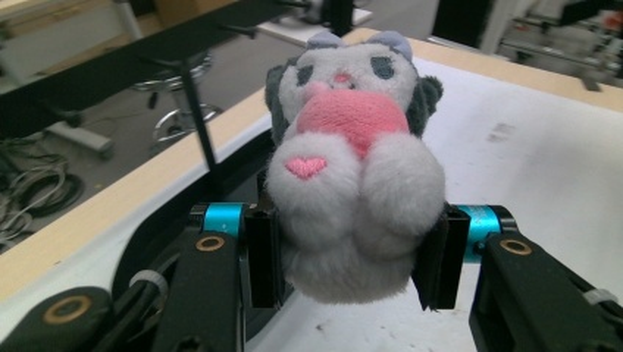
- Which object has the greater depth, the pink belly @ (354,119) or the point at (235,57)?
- the point at (235,57)
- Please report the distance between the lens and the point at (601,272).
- roughly 28.8 cm
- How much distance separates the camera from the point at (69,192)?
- roughly 127.5 cm
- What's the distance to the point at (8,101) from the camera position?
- roughly 16.9 cm
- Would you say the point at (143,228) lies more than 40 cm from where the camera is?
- no
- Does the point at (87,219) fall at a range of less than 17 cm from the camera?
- no
